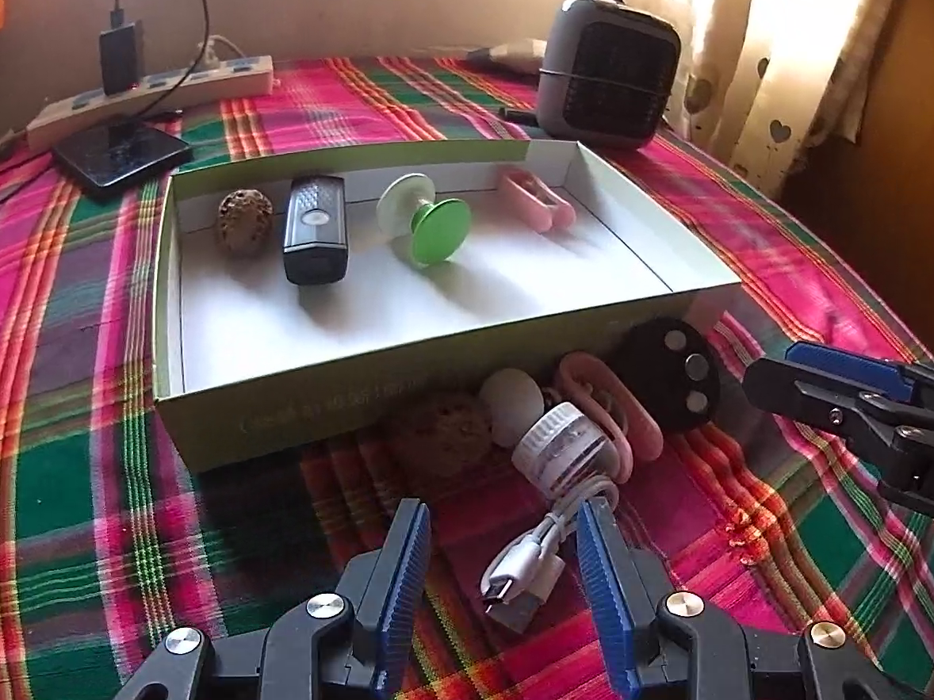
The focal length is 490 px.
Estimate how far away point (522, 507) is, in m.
0.152
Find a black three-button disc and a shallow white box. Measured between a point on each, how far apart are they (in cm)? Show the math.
Black three-button disc: at (674, 372), depth ≈ 18.5 cm
Shallow white box: at (416, 369), depth ≈ 14.4 cm
Difference in the image plane ≈ 9.3 cm
Depth difference = 18.5 - 14.4 = 4.1 cm
Straight-line distance = sqrt(difference in the image plane^2 + depth difference^2) = sqrt(9.3^2 + 4.1^2) = 10.2 cm
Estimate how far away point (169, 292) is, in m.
0.149
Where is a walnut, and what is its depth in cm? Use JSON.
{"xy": [242, 222], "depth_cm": 18.2}
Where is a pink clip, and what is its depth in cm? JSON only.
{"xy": [535, 206], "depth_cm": 25.2}
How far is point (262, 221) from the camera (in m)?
0.188
